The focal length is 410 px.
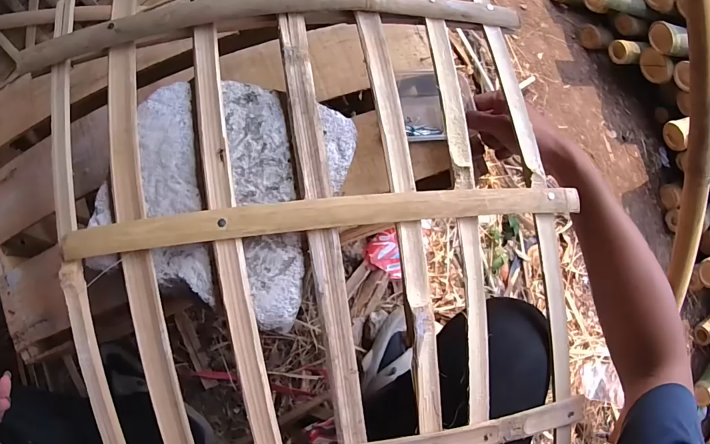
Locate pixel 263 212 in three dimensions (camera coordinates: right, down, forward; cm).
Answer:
(-6.8, -0.8, 30.0)

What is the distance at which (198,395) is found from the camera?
654mm

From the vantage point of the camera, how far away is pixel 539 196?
0.354m

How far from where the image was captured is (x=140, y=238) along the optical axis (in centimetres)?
28.0

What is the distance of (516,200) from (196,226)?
26.7 centimetres

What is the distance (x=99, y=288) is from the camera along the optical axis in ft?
1.119

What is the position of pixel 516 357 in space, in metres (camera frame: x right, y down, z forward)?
(0.152, 0.120, 0.345)

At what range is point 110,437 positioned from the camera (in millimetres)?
257

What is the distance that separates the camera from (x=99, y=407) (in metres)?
0.259

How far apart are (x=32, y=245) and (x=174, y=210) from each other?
9.15 inches

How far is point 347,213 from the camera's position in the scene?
31.4cm

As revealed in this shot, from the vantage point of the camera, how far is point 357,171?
444 millimetres

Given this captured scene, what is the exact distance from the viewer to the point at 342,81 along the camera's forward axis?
1.476 feet

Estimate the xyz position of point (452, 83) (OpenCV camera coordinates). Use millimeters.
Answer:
(91, -131, 362)

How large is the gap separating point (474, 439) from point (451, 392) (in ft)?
0.160

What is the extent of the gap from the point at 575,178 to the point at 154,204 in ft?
1.261

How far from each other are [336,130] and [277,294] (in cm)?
14.4
